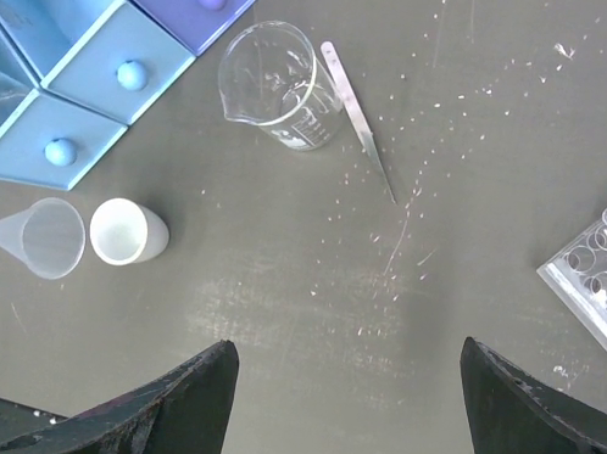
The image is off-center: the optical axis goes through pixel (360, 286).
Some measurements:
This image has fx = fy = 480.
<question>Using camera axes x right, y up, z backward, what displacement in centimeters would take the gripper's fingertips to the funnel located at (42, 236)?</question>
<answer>(-25.2, 6.0, -23.0)</answer>
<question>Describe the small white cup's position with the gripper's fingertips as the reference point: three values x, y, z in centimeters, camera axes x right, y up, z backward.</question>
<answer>(-15.3, 5.6, -17.3)</answer>
